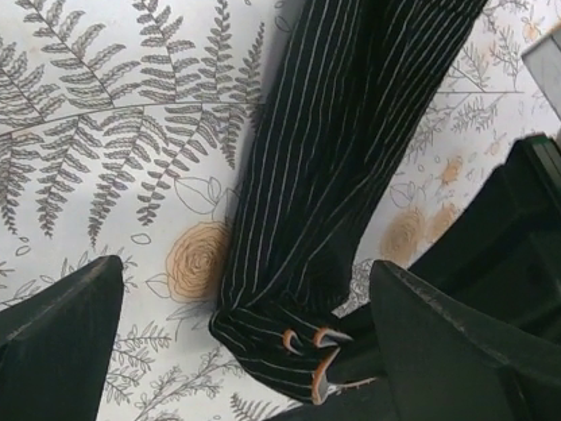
**Suppose a toy car drives from the garment seen at (393, 6) straight to the photo's right side. Does it have to cross the middle of the photo?**
No.

**Does the fern-print table cover seen at (54, 46) come after or before the image centre in a right-to-left scan?**
After.

